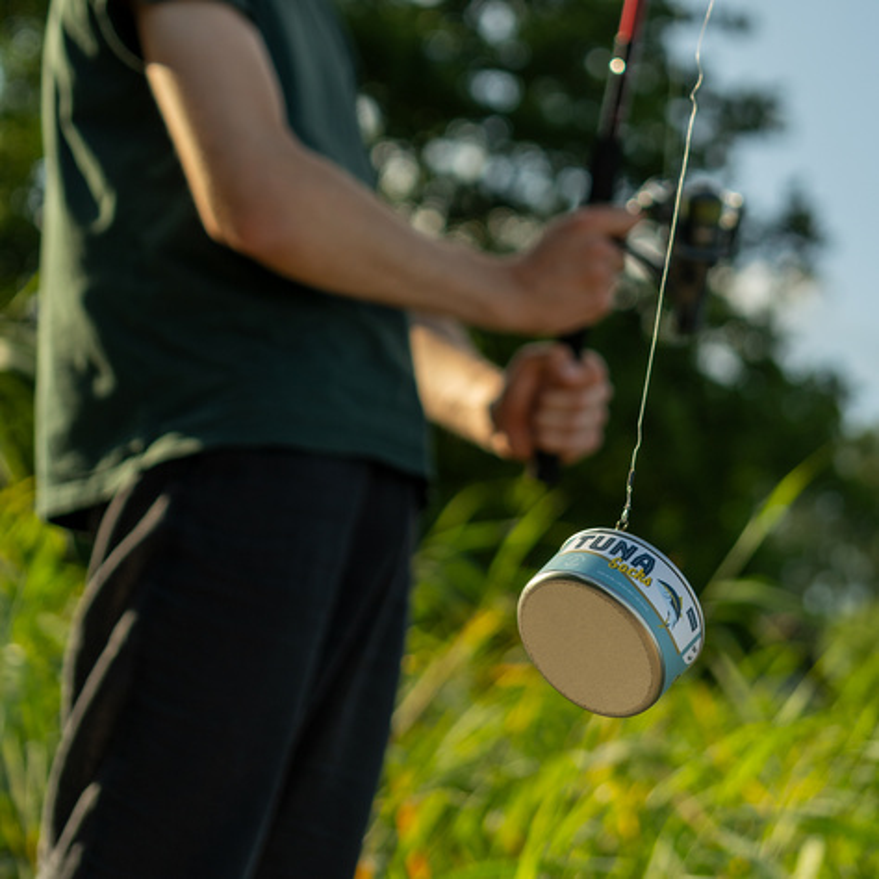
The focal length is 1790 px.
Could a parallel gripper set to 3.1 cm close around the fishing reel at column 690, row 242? Nope
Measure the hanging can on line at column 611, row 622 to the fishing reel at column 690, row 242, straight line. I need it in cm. 47.7
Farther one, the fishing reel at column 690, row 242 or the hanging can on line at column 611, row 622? fishing reel
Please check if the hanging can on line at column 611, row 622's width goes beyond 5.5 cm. Yep
